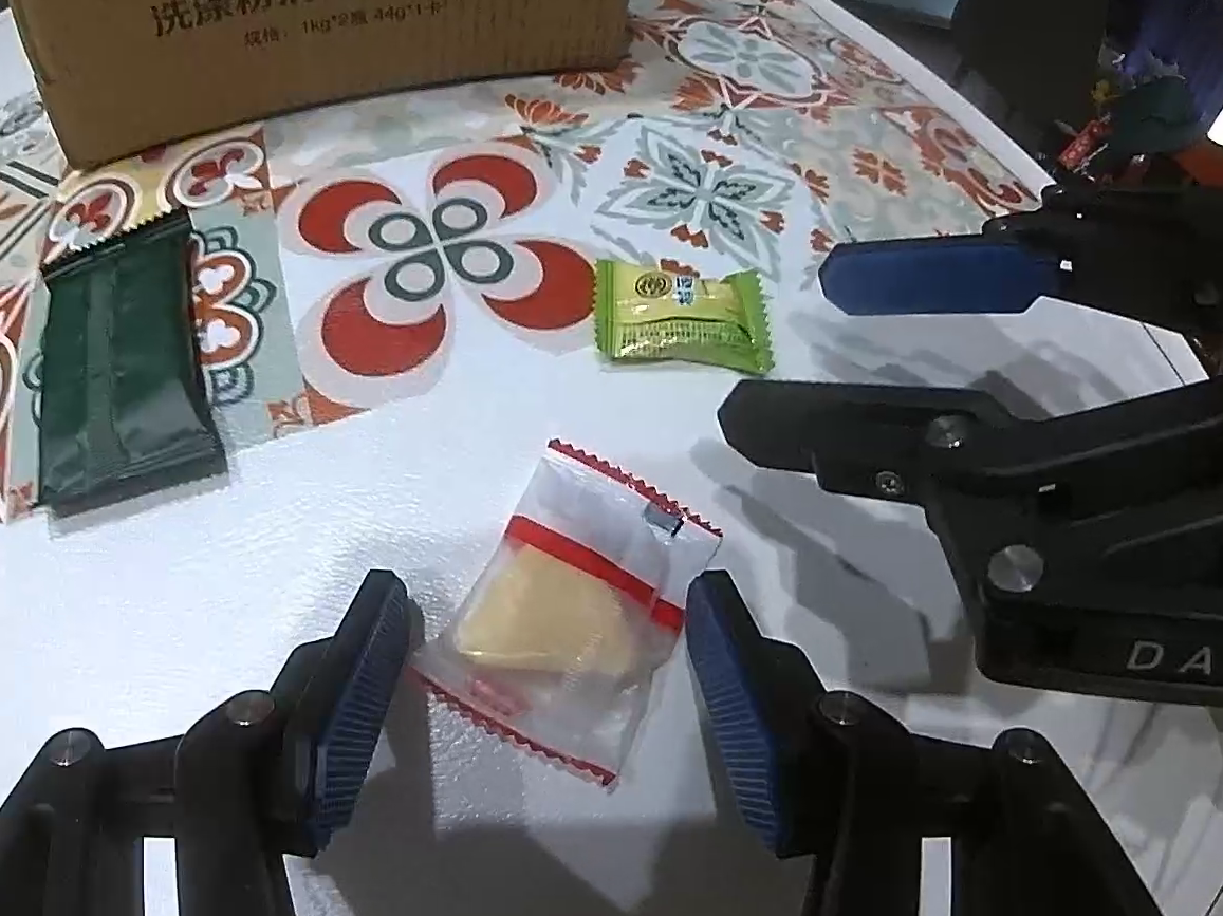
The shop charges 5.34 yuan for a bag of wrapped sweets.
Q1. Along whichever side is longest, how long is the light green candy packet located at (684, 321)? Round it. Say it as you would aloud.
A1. five centimetres

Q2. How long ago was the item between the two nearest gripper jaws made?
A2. The photo doesn't show when it was made, so I can't tell.

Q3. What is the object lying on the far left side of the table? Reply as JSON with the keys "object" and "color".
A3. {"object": "sealed packet", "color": "dark green"}

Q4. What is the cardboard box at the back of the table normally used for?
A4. A cardboard box is normally used for packing, storing or shipping goods.

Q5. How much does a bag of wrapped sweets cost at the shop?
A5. 5.34 yuan

